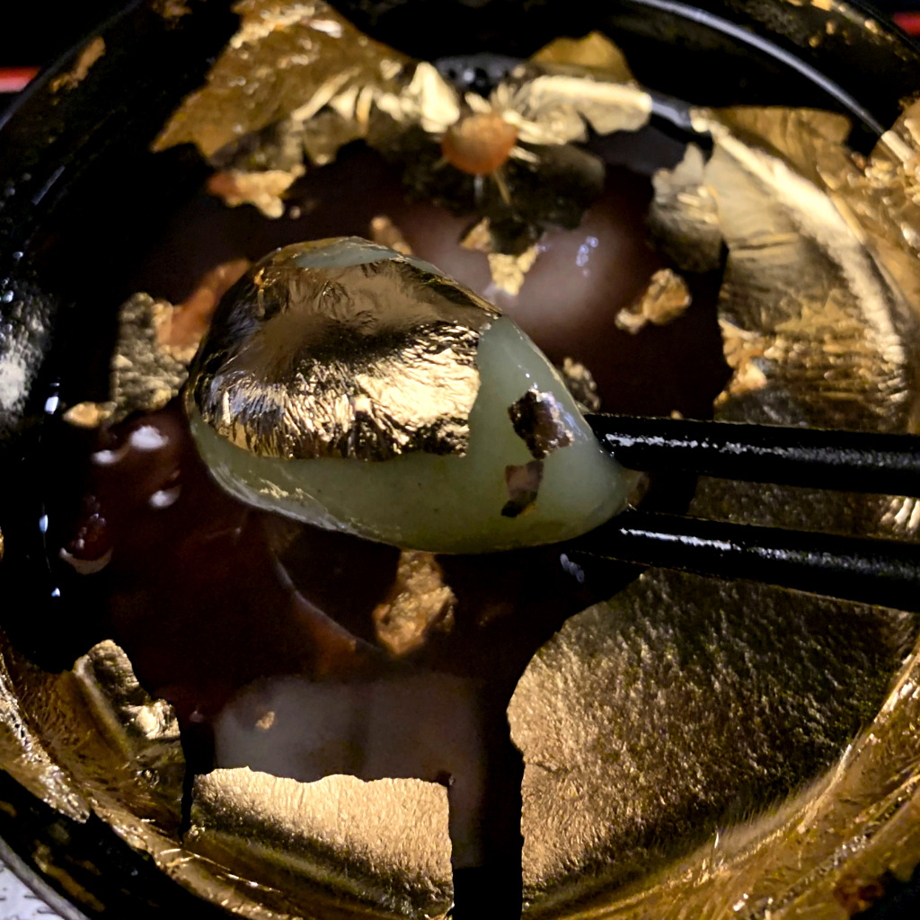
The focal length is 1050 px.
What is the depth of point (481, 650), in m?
0.106
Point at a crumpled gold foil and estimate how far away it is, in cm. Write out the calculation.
Position in the image: (343, 359)
Opposite edges: (194, 368), (475, 351)
Apparent span = sqrt((475 - 194)^2 + (368 - 351)^2) = 282 px
Real span: about 2.4 cm
Distance from the camera = focal length * real span / apparent span = 1050 * 2.4 / 282 = 8.9 cm
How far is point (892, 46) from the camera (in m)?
0.109
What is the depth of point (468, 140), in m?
0.126
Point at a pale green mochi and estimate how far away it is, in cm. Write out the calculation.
Position in the image: (439, 478)
Opposite edges: (204, 460), (631, 474)
Apparent span = sqrt((631 - 204)^2 + (474 - 460)^2) = 427 px
Real span: about 3.8 cm
Distance from the camera = focal length * real span / apparent span = 1050 * 3.8 / 427 = 9.3 cm
